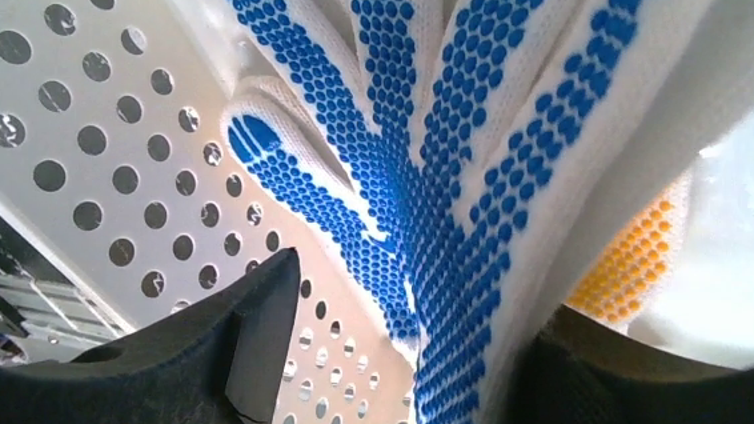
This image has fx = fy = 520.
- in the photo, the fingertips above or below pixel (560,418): above
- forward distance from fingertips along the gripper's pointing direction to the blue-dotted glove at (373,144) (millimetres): 23
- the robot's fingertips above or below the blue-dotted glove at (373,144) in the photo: below
